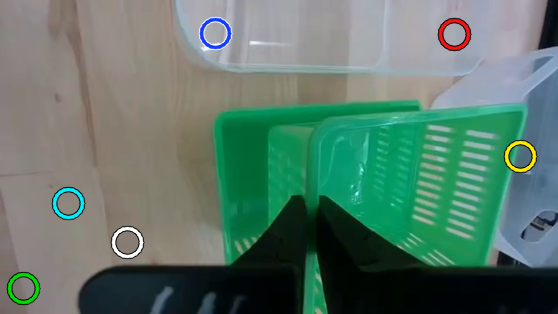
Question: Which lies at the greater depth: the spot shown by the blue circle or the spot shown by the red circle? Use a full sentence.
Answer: Of the spot shown by the blue circle and the spot shown by the red circle, the one sitting further away is the spot shown by the red circle.

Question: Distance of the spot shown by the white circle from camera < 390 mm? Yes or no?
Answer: yes

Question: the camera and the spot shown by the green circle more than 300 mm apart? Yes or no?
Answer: no

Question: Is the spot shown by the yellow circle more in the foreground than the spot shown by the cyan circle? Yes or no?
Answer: no

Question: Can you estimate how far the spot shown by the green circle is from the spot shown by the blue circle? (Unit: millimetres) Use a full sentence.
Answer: The spot shown by the blue circle and the spot shown by the green circle sit about 194 mm from each other.

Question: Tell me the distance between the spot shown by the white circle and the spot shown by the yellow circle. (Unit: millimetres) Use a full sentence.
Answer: In the real scene, the spot shown by the white circle and the spot shown by the yellow circle are separated by 455 mm, point to point.

